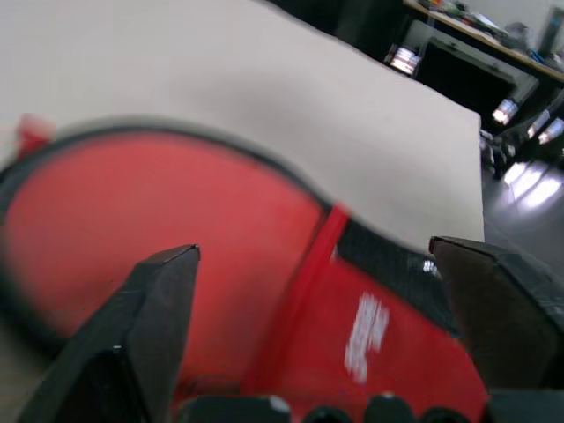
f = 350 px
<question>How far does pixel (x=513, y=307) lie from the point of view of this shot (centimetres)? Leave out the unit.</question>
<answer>6.8</answer>
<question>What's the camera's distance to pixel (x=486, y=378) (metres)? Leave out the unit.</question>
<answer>0.075</answer>
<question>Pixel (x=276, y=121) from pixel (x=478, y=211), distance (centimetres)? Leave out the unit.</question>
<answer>20.5</answer>
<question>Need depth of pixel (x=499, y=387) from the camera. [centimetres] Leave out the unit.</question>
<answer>7.1</answer>
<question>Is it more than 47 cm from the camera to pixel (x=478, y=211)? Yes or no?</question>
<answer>no</answer>
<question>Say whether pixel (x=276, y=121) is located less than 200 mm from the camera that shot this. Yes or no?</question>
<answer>no</answer>
